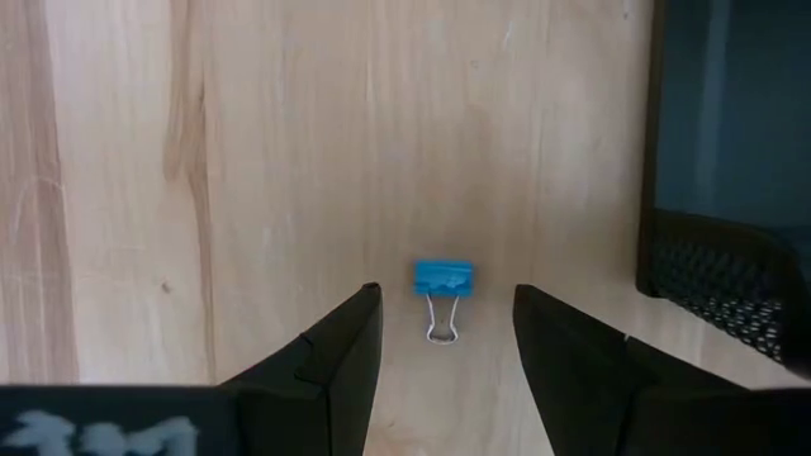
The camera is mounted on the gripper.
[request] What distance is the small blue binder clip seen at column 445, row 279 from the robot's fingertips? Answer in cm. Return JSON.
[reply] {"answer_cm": 0.7}
